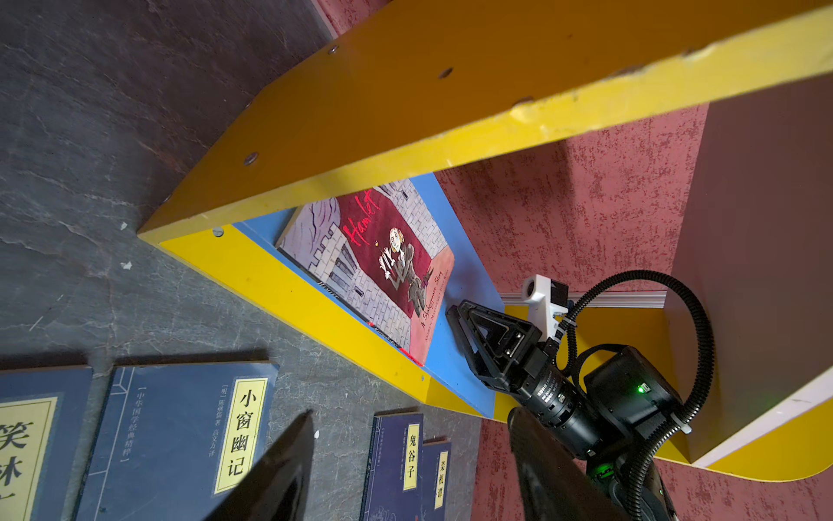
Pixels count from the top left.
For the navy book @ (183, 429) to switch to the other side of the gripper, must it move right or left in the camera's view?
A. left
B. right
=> B. right
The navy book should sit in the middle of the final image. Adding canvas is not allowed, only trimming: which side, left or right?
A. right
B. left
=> A. right
